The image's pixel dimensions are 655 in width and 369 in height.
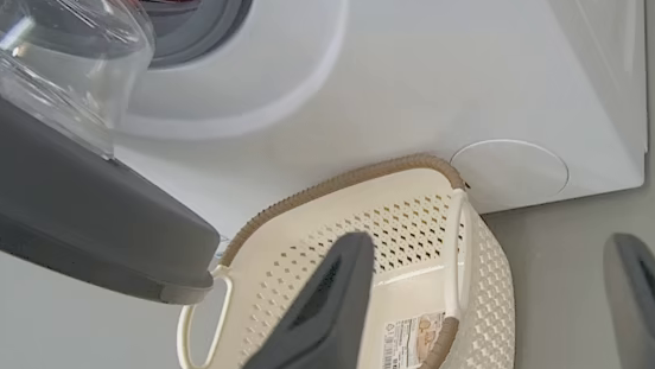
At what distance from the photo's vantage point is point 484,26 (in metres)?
0.358

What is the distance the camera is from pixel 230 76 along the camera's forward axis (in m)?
0.514

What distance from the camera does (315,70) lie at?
1.535ft

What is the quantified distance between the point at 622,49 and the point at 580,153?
9.8 centimetres

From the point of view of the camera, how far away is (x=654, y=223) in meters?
0.449

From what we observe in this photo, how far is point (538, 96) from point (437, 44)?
83 millimetres

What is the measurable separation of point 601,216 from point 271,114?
12.06 inches

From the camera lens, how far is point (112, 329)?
944mm

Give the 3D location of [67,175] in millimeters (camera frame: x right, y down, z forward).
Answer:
(-91, -4, 234)

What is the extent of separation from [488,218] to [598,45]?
23.0 cm

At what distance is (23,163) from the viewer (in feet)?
0.738

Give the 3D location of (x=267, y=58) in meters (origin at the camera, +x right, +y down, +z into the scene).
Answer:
(-0.046, -0.099, 0.480)

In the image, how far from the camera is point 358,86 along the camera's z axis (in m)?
0.448

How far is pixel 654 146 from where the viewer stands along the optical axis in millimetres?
484

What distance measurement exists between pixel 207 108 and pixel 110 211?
0.325 meters

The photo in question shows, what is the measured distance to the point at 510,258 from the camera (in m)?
0.529

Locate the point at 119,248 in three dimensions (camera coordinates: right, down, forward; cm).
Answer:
(-7.7, 2.4, 24.9)

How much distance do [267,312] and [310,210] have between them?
4.24 inches
